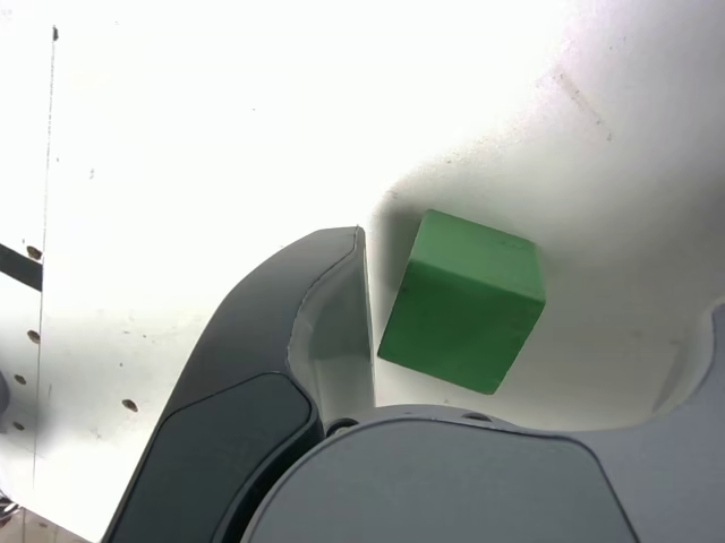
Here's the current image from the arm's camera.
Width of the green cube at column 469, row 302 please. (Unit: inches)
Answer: approximately 1.5in
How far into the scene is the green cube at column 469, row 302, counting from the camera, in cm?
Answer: approximately 12.7cm
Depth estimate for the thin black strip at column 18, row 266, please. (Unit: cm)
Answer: approximately 22.9cm
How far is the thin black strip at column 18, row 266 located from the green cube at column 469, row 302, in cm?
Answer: approximately 23.3cm
